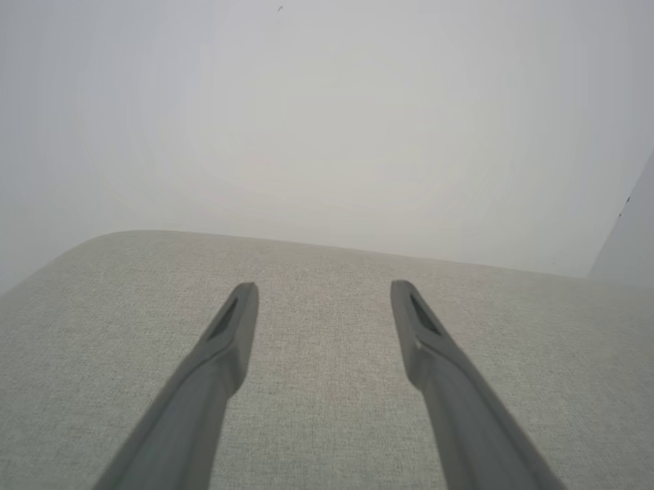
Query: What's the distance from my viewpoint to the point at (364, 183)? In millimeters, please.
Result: 674 mm.
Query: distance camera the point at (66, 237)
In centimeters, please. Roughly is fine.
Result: 72 cm.
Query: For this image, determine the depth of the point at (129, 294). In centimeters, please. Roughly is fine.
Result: 36 cm.
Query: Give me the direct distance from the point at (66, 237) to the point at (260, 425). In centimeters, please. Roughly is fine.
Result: 72 cm.
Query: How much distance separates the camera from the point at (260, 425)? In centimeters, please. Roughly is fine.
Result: 24 cm.
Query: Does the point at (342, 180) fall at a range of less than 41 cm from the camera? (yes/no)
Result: No.
